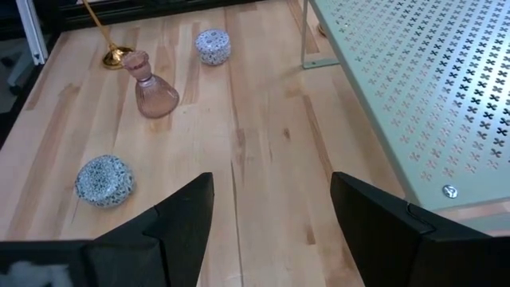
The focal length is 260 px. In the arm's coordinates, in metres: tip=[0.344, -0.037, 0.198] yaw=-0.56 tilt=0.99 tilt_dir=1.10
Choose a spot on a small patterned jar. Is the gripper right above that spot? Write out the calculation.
Small patterned jar: at (213, 40)
Where the gripper would land: (290, 272)
Gap right in the picture ≈ -0.102 m
Gap up in the picture ≈ 0.359 m
Picture right, in the arm's axes = (cos(yaw), sin(yaw)) = (cos(-0.56), sin(-0.56)) = (0.847, -0.531)
Picture up, in the arm's axes = (-sin(yaw), cos(yaw)) = (0.531, 0.847)
Move = gap right × picture right + gap up × picture up = -0.102 × (0.847, -0.531) + 0.359 × (0.531, 0.847) = (0.104, 0.358) m
New position = tip + move = (0.344, -0.037) + (0.104, 0.358) = (0.448, 0.321) m
Distance to move = √(0.104² + 0.358²) = 0.373 m
Lined up (within 0.02 m)? 0.373 ≥ 0.02, so no
